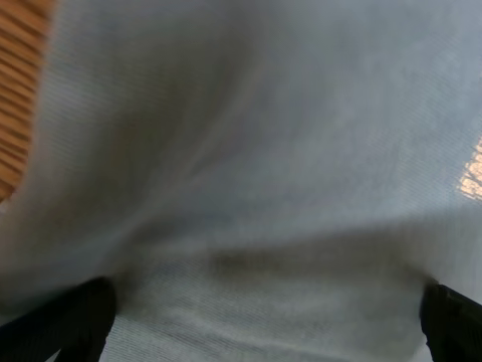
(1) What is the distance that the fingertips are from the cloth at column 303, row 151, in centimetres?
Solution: Looks like 4.4 cm.
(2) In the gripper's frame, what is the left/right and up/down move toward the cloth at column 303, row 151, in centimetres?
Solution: Move 1.0 cm to the right and 4.1 cm up.
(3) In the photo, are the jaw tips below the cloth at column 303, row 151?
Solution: Yes.
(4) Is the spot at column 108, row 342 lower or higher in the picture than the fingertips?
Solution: In the picture, the spot at column 108, row 342 appears lower than the fingertips.
